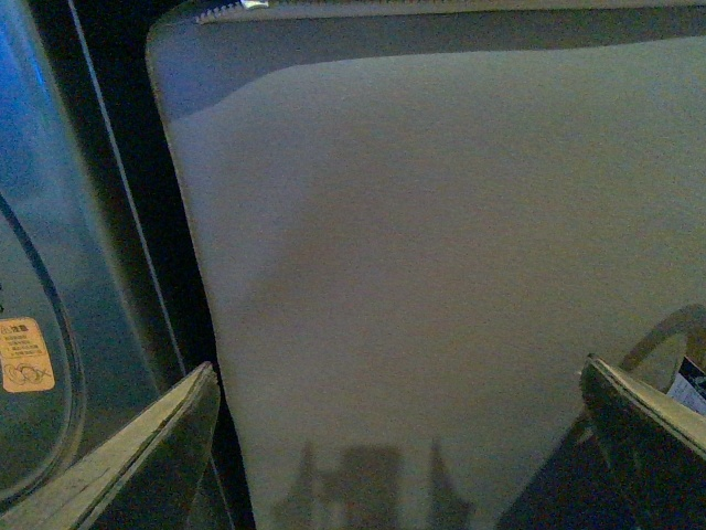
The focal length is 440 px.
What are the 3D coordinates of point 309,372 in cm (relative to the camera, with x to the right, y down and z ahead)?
(-3.0, 7.0, 30.1)

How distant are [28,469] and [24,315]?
0.518 feet

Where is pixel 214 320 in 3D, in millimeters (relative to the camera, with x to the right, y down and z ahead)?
(-93, 34, 293)

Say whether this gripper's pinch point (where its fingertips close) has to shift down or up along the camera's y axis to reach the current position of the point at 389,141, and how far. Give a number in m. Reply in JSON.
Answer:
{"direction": "up", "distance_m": 0.087}

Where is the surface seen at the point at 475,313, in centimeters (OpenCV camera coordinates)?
(7.5, 2.6, 26.8)

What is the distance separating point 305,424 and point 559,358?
0.185 metres

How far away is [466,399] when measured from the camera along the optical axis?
0.304 m

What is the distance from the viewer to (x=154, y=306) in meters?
0.282

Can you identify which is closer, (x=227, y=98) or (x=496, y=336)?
(x=227, y=98)

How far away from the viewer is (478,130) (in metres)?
0.216

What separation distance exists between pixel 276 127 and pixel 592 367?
18.0 cm

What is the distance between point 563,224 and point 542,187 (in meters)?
0.026

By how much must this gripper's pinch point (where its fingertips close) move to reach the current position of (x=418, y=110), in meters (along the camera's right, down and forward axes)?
(0.024, -0.100, 0.112)

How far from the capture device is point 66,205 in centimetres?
23.2

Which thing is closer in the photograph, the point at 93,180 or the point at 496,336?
the point at 93,180

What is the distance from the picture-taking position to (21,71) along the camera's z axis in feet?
0.655

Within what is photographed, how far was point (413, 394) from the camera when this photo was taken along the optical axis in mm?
304

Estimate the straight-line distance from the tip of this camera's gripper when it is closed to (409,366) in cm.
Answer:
19.8

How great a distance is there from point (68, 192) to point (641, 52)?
0.288 m

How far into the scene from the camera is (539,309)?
0.265 meters

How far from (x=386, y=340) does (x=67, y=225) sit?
7.71 inches

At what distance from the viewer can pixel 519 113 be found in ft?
0.692

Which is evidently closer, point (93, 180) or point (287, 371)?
point (93, 180)

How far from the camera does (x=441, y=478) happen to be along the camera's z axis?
346 mm

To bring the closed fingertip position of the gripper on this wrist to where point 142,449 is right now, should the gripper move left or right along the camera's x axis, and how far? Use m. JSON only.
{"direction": "left", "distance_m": 0.043}
